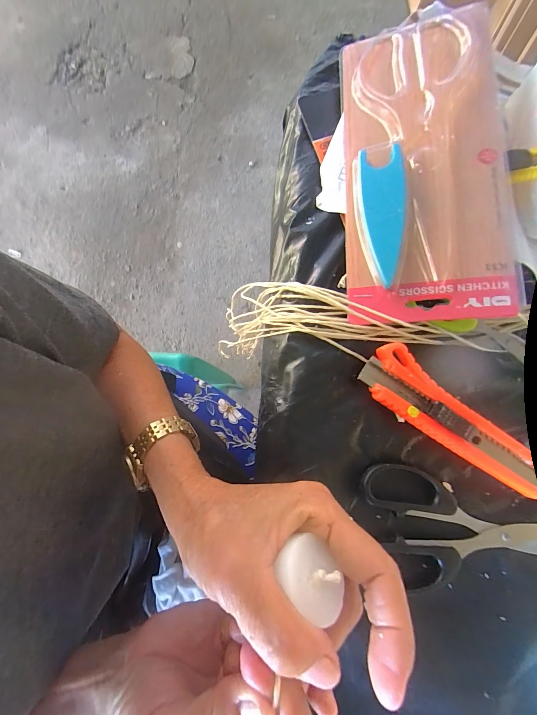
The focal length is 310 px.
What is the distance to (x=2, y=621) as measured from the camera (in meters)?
0.146

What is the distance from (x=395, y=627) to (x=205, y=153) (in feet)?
4.231

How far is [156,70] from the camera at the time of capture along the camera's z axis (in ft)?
3.957

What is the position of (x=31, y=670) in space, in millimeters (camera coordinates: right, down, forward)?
(-135, 178, 168)

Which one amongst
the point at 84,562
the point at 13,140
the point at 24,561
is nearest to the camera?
the point at 24,561

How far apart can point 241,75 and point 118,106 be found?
1.704 feet

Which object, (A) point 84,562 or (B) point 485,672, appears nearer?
(B) point 485,672

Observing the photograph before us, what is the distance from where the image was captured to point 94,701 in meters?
0.166

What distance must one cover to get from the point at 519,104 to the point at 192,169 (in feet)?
3.440

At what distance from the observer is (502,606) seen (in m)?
0.202

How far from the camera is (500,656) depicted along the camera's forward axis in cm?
19.1

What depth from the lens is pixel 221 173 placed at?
1.081 meters

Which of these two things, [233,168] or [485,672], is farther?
[233,168]

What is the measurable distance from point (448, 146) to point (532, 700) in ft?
1.161

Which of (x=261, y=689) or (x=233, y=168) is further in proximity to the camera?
(x=233, y=168)

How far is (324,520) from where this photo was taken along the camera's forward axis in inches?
5.59

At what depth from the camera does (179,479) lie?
17.4 centimetres

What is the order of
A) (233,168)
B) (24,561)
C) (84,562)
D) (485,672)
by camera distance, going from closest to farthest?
(24,561) < (485,672) < (84,562) < (233,168)

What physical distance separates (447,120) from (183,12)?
5.972ft

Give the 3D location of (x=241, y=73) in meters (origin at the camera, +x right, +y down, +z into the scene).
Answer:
(-0.098, -1.000, 1.098)

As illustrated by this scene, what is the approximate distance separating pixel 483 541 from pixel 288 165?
0.326m

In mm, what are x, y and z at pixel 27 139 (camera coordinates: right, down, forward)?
(-947, -854, 1173)

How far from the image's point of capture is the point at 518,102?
0.862 feet
